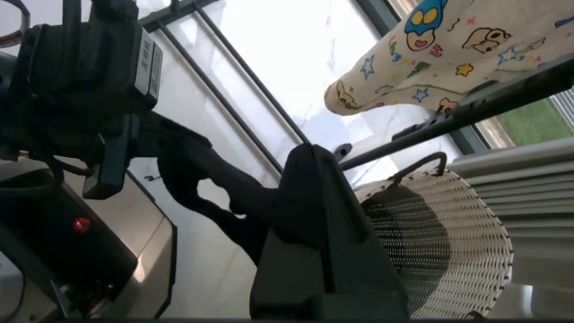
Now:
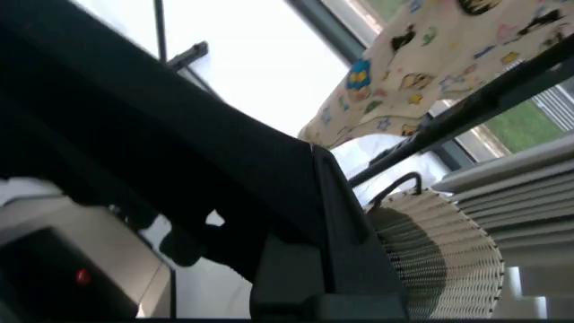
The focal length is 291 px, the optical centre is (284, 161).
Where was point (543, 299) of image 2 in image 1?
[530, 287]
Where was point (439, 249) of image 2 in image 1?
[446, 233]
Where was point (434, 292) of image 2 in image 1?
[435, 274]
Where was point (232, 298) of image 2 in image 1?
[231, 257]
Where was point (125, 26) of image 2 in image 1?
out of view
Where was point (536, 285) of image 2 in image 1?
[528, 275]
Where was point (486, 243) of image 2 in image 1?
[498, 232]
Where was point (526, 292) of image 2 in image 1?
[517, 280]
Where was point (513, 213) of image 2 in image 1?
[522, 203]
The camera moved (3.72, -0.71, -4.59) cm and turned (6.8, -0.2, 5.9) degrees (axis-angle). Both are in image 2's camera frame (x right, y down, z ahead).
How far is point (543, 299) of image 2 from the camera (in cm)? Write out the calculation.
In image 1: (530, 287)
Lens distortion: too large to triangulate
Estimated depth: about 124.2 cm
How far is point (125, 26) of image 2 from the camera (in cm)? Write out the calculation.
In image 1: out of view, so can't triangulate
Estimated depth: about 94.2 cm
